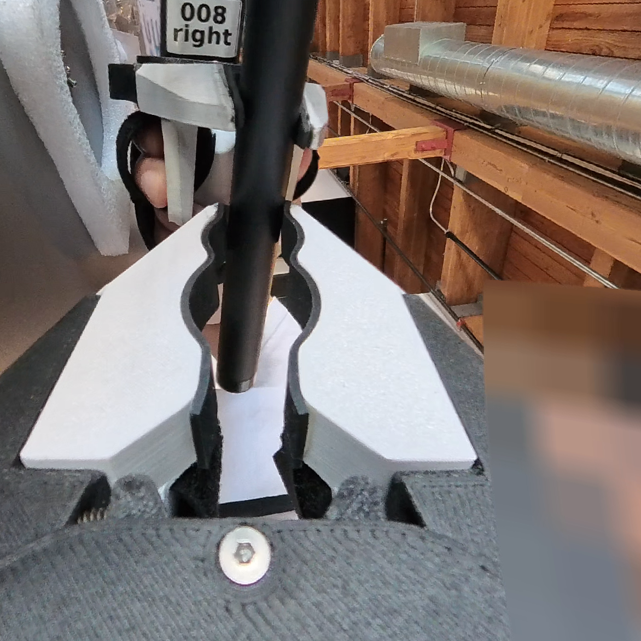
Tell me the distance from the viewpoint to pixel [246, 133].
10.8 centimetres.
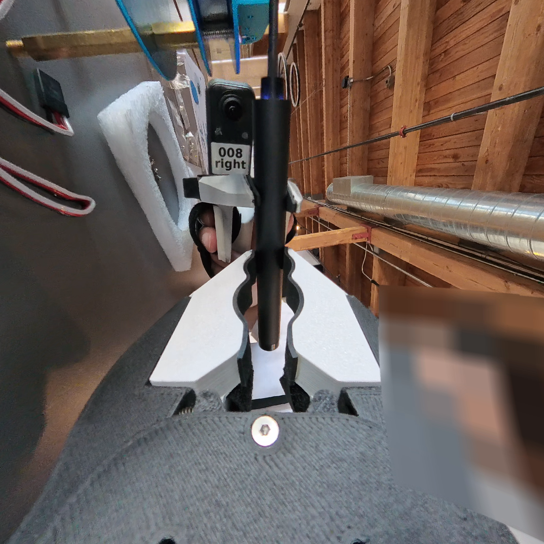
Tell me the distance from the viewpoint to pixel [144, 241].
15.4 centimetres.
